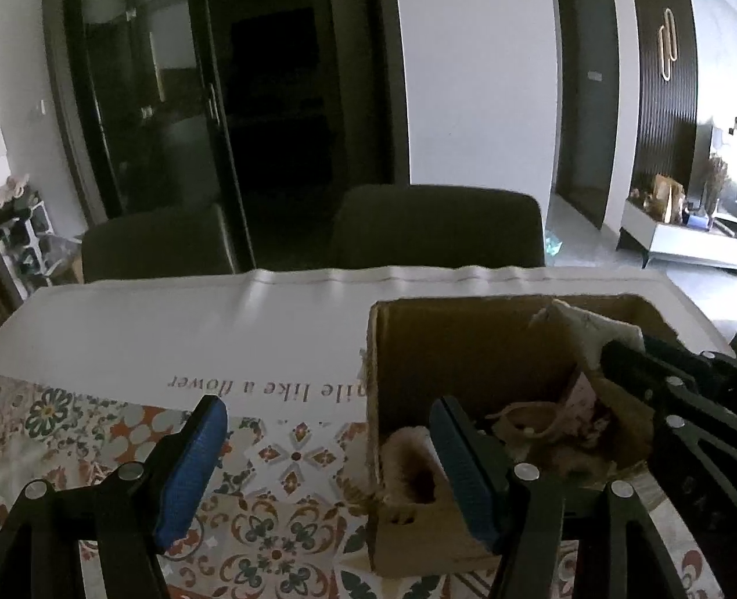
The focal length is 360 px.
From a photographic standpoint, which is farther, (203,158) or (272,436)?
(203,158)

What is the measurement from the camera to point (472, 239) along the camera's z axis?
57.8cm

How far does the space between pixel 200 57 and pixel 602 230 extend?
293.2cm

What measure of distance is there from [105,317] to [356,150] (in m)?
1.191

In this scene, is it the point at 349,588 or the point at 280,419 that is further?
the point at 280,419

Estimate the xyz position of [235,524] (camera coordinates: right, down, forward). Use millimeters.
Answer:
(-108, 192, 244)

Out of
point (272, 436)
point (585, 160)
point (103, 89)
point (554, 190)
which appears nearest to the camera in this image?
point (272, 436)

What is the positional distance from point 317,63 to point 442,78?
19.88 inches

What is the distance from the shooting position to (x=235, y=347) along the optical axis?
43.5cm

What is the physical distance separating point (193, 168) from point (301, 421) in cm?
143.9

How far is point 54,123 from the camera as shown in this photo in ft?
3.456

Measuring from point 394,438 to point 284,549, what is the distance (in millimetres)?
130

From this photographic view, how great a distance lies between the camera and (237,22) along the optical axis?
104.9 cm

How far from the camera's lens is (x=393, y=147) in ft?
4.044

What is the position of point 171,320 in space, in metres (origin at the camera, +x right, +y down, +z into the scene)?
(-0.301, 0.031, 0.488)

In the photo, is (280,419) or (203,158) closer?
(280,419)

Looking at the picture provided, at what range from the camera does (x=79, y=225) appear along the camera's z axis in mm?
1369

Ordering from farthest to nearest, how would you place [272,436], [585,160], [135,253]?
[585,160] > [135,253] > [272,436]

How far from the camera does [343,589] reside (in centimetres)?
20.2

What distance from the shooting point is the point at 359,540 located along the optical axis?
238 millimetres

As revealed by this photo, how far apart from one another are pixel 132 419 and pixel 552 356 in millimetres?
437

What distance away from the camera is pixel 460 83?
3.541 feet

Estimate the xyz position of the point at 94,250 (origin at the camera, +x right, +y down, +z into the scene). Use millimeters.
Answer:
(-583, -113, 597)
